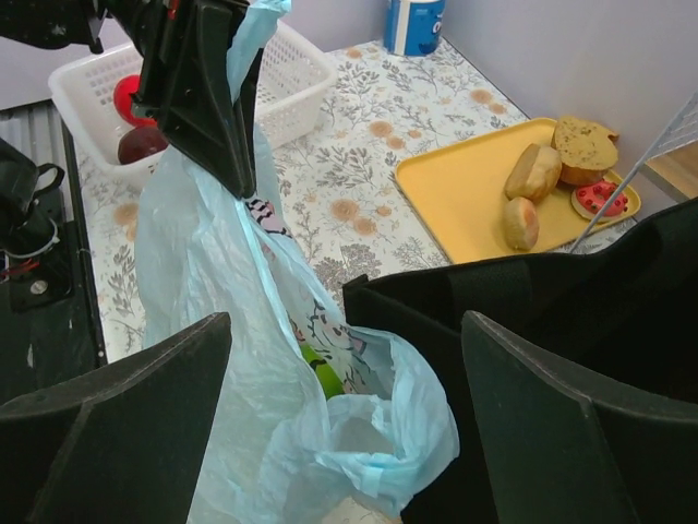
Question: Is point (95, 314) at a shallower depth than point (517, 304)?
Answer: no

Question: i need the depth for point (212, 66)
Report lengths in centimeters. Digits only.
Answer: 27.5

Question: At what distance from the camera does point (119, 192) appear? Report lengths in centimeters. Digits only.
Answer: 61.6

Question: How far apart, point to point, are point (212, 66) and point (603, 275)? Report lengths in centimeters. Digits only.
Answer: 26.5

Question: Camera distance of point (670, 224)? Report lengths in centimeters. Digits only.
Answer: 21.2

